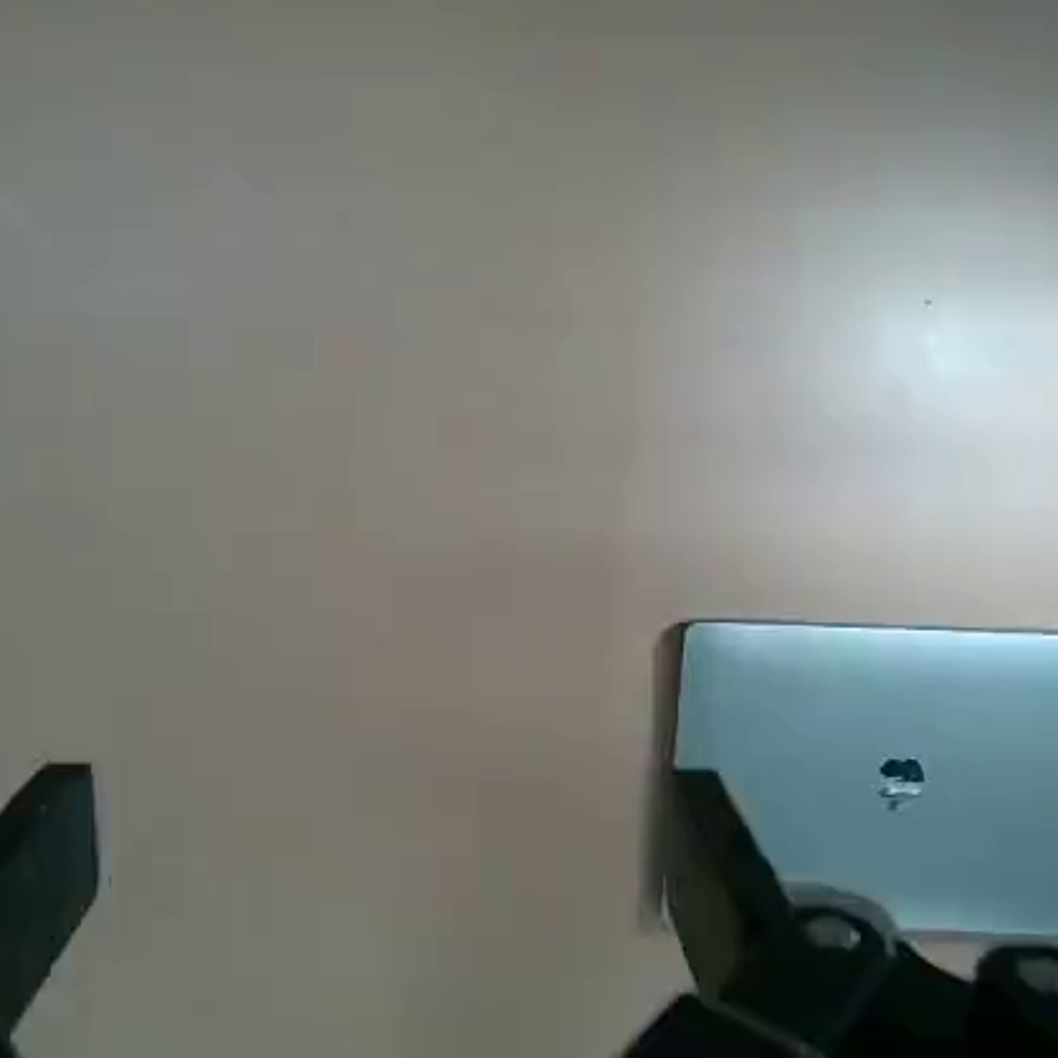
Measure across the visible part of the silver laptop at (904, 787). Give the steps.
True size ≈ 20.5 cm
Edge pixels: (899, 924), (910, 628)
Size in pixels = √((910 - 899)² + (924 - 628)²) = 296 px
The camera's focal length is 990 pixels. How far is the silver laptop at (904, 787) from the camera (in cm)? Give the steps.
Distance = focal length × true size / size in pixels = 990 × 20.5 / 296 = 68.6 cm
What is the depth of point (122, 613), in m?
0.64
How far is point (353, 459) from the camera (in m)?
0.63
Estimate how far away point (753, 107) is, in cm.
60.1
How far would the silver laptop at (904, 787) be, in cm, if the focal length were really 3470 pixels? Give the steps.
Distance = focal length × true size / size in pixels = 3470 × 20.5 / 296 = 240.3 cm
